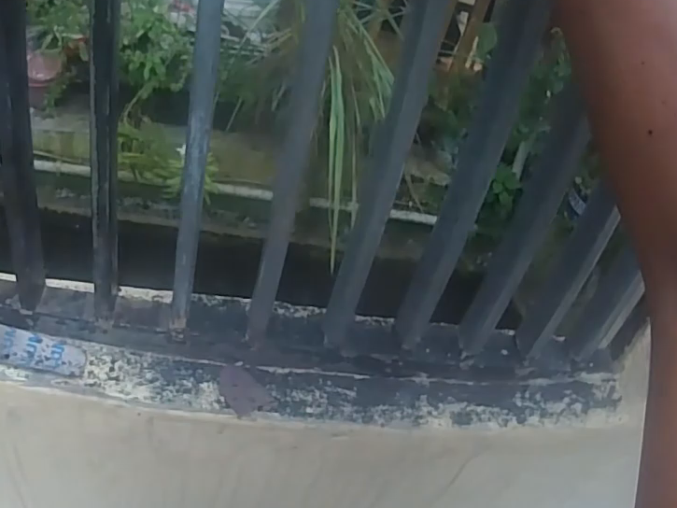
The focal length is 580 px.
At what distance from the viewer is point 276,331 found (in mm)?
475

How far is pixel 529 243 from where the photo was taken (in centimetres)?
43.9

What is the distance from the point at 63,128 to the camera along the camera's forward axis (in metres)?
1.48

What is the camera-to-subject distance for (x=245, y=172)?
1.55 metres
